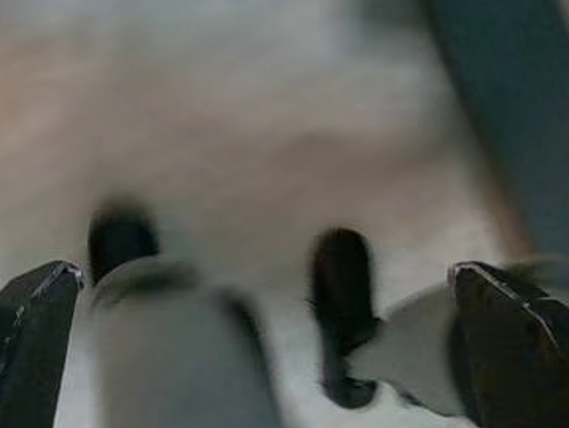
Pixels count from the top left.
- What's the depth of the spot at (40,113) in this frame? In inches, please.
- 24.2 in.
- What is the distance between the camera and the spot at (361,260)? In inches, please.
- 26.6 in.
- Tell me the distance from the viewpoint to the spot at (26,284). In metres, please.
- 0.095 m.
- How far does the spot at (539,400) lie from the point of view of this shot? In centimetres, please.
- 8.9 cm.
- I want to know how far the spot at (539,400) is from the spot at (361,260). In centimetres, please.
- 58.7 cm.
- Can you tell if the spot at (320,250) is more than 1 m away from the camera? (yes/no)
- No.
